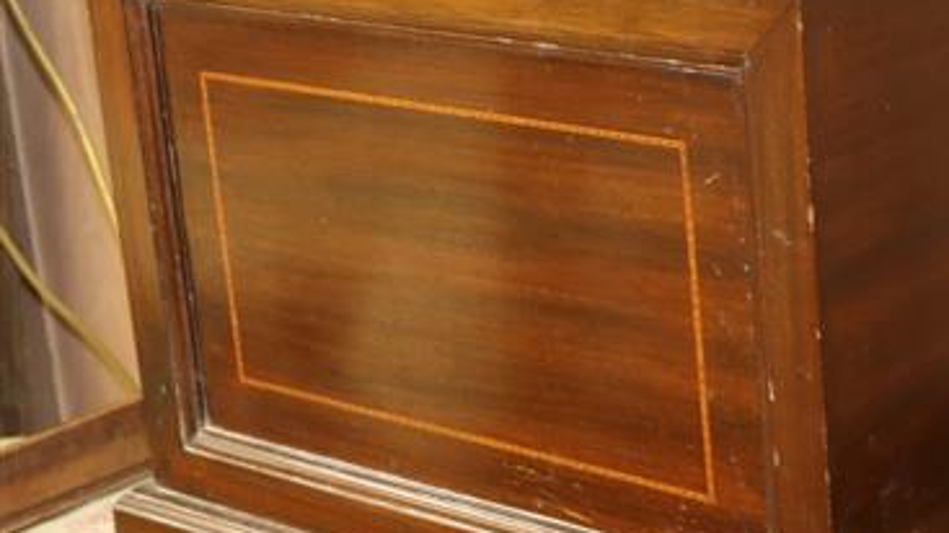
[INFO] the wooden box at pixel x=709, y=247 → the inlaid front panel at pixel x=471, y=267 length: 0.15 m
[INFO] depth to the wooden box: 1.69 m
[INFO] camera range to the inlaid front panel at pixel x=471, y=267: 1.78 m
